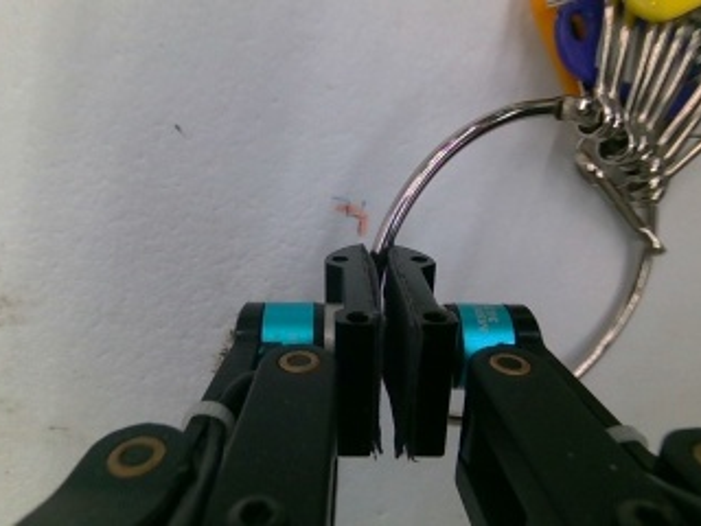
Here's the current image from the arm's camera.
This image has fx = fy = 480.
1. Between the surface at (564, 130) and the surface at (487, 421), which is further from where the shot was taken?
surface at (564, 130)
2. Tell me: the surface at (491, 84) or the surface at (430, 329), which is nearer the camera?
surface at (430, 329)
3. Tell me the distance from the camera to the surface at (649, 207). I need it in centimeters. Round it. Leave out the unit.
14
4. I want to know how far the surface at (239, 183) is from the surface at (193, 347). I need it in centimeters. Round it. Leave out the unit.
5
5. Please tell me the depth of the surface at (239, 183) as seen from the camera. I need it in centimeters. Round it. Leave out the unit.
13
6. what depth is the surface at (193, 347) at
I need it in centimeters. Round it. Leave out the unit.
14
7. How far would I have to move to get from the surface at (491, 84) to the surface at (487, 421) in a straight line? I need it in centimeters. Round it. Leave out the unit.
10
